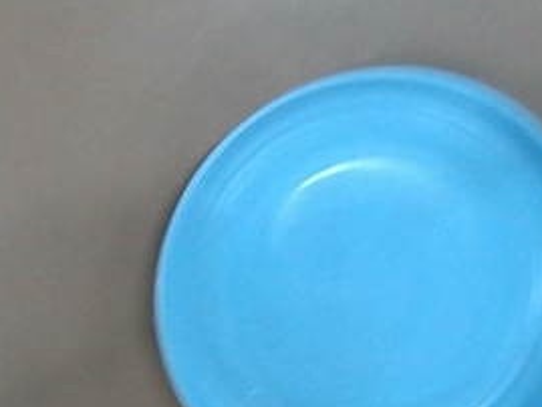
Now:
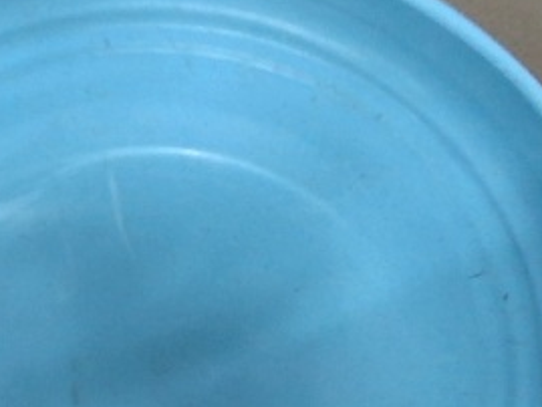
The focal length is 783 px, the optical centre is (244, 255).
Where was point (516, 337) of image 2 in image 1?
[539, 237]
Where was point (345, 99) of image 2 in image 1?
[457, 133]
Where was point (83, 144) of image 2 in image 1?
[344, 158]
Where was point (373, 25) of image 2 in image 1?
[470, 103]
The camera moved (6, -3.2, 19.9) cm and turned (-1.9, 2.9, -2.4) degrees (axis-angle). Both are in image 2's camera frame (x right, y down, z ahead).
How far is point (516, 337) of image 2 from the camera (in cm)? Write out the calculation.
In image 1: (539, 237)
Lens distortion: small
With the camera's turn undone = (539, 237) rotated by (1.9, -2.9, 2.4) degrees = (496, 223)
Shift in y = 223 - 337 = -114 px
Pixels from centre = 223 - 255 = -32 px
Depth = (focal length · move down - pixels from centre · move ahead) / shift = (783 · (-3.2) - (-32) · 19.9) / (-114) = (-2505.6 - (-636.8)) / (-114) = -1868.8 / (-114) = 16.4 cm
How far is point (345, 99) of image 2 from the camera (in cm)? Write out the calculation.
In image 1: (457, 133)
Lens distortion: small
With the camera's turn undone = (457, 133) rotated by (1.9, -2.9, 2.4) degrees = (421, 116)
Shift in x = 421 - 345 = 76 px
Pixels from centre = 421 - 244 = 177 px
Depth = (focal length · move right - pixels from centre · move ahead) / shift = (783 · 6 - 177 · 19.9) / 76 = (4698 - 3522.3) / 76 = 1175.7 / 76 = 15.5 cm
